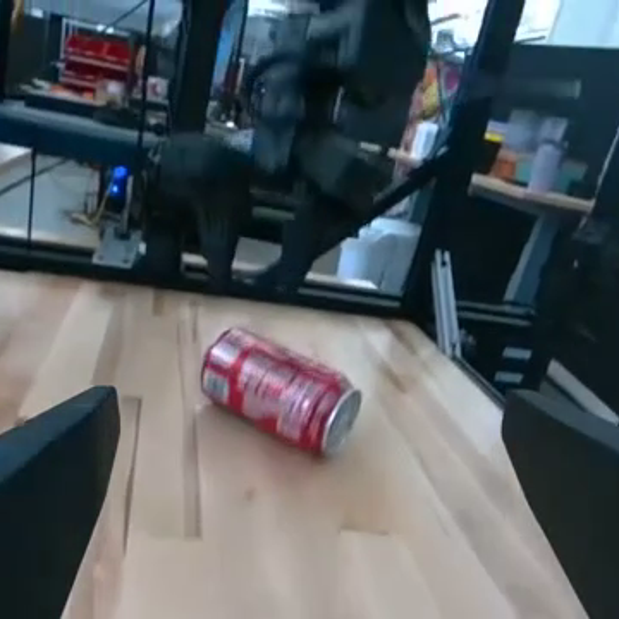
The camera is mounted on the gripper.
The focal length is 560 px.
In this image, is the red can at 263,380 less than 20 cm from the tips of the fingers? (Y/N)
N.
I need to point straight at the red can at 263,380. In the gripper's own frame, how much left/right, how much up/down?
1.1 cm left and 14.1 cm down.
